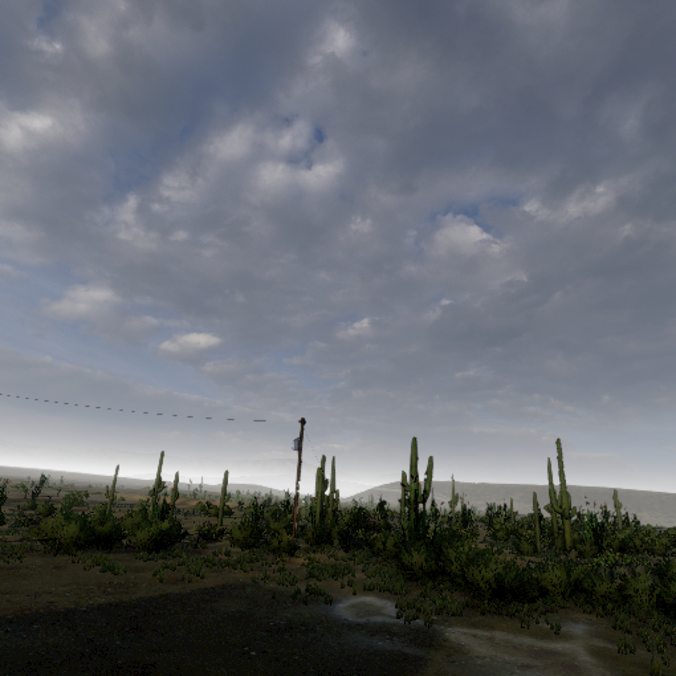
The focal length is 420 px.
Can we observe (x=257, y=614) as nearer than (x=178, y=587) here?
Yes

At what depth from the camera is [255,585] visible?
55.3ft

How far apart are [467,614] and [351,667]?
7622 mm

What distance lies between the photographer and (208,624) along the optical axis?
439 inches

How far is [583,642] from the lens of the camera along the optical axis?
1255 centimetres

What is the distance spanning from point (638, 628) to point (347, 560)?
15117 millimetres

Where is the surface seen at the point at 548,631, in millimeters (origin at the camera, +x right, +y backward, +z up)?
(6790, -13447, -9594)

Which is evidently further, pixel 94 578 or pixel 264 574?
pixel 264 574

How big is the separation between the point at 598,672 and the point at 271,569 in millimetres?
14665

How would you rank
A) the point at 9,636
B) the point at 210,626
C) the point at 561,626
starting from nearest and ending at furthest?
the point at 9,636 < the point at 210,626 < the point at 561,626

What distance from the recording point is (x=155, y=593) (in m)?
14.2

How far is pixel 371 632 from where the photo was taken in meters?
11.8

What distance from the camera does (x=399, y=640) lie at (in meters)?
11.2

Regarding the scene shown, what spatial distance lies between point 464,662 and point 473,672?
0.70m

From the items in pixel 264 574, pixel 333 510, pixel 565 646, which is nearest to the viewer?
pixel 565 646

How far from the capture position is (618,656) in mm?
11414

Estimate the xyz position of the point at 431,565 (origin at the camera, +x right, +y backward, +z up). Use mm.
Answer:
(4432, -19805, -10939)

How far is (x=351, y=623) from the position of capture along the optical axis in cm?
1256

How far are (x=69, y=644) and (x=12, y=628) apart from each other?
1.87 meters

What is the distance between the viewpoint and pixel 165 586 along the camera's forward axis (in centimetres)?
1553

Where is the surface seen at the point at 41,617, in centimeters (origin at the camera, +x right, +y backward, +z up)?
(-757, -1056, -721)

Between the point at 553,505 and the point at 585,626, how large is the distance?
26028mm

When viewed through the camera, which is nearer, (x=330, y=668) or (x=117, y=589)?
(x=330, y=668)
